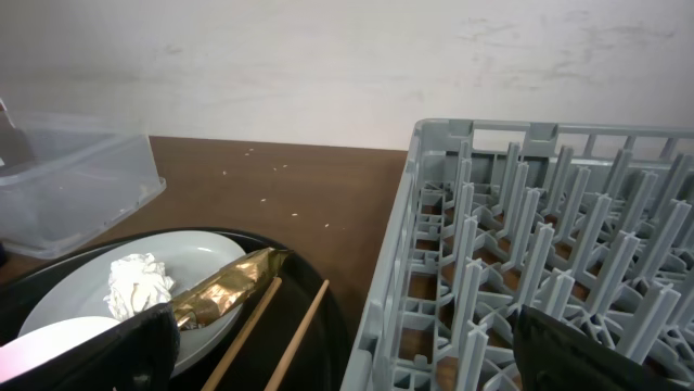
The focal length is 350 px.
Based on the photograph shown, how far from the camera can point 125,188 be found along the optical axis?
0.467m

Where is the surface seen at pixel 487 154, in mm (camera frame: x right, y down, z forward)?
(189, -52, 463)

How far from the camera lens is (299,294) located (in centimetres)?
32.9

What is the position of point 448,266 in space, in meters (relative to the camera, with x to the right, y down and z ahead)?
(0.102, 0.070, 0.342)

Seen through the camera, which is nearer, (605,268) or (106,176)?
(605,268)

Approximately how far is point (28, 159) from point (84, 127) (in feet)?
0.557

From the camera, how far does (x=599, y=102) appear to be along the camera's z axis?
510 millimetres

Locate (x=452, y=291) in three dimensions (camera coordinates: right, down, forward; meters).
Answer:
(0.094, 0.084, 0.303)

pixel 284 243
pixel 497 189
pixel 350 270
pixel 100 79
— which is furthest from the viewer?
pixel 100 79

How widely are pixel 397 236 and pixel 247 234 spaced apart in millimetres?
208

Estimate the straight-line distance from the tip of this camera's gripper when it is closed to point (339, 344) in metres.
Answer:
0.196

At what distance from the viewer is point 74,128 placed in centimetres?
55.0

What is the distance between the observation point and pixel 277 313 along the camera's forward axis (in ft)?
1.026

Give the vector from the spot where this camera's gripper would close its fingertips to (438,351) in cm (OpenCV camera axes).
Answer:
(6.9, 7.9, 16.1)

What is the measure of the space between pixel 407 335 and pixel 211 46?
58.5 cm

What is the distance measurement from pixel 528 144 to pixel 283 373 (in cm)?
38.0

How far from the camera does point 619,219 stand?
378 mm

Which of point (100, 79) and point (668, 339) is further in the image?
point (100, 79)

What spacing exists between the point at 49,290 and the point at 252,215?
22.0 centimetres

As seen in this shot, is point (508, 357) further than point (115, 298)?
No

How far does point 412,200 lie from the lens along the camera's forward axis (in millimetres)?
324

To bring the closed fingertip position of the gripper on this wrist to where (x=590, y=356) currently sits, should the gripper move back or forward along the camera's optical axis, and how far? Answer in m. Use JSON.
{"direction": "back", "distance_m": 0.028}

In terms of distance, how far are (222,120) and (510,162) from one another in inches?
20.76

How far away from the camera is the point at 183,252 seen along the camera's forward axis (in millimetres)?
382

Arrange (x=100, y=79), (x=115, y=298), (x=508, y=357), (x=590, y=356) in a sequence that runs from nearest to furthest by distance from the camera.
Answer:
(x=590, y=356)
(x=508, y=357)
(x=115, y=298)
(x=100, y=79)

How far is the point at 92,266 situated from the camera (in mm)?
352

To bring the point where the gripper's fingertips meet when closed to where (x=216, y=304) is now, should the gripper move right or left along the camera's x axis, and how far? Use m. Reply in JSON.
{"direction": "left", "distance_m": 0.101}
